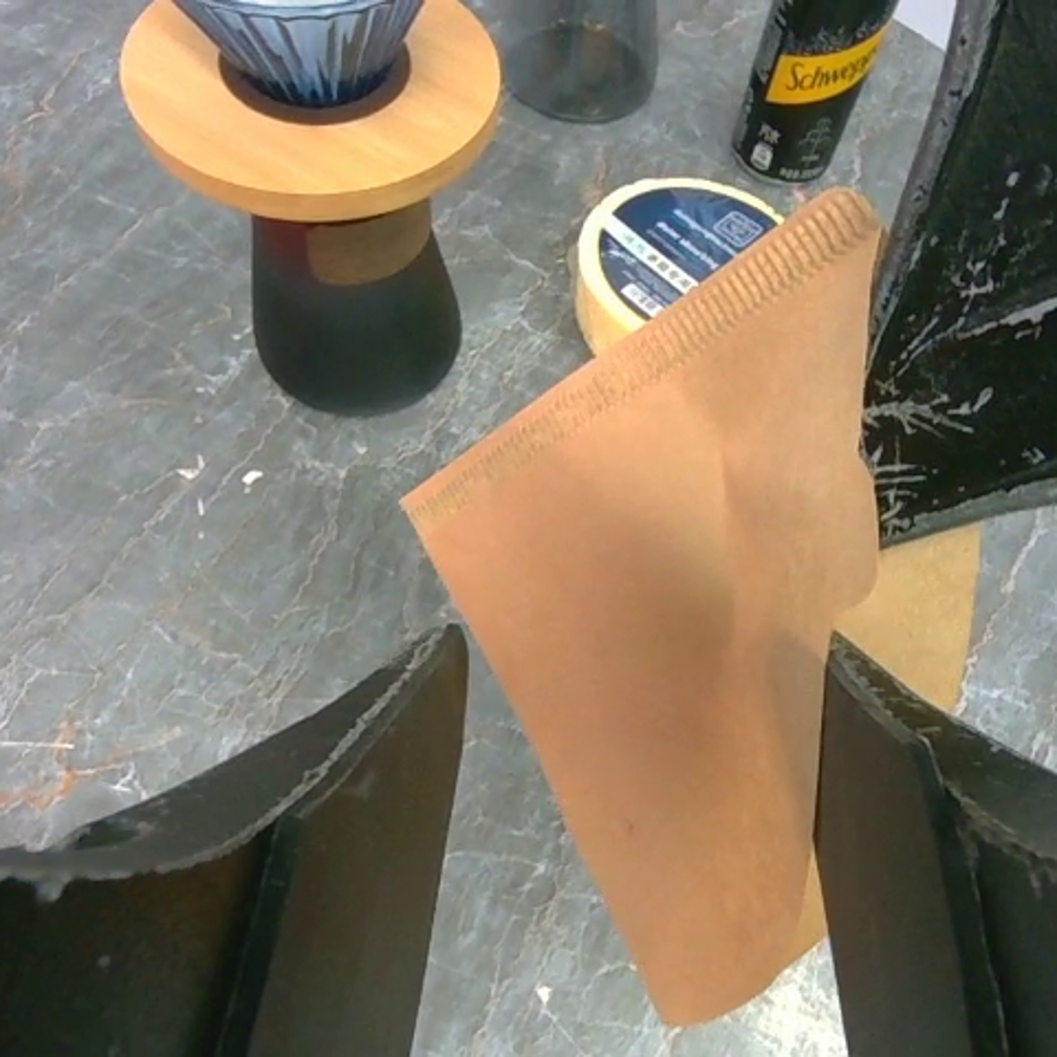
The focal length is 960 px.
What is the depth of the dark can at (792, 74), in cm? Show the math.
True size ≈ 5.2 cm
Opposite edges: (756, 60), (854, 99)
Size in the image = √((854 − 756)² + (99 − 60)²) = 105 px
Distance = focal length × true size ÷ size in the image = 960 × 5.2 ÷ 105 = 47.5 cm
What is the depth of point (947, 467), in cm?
12.6
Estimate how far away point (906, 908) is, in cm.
8.9
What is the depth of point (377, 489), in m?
0.402
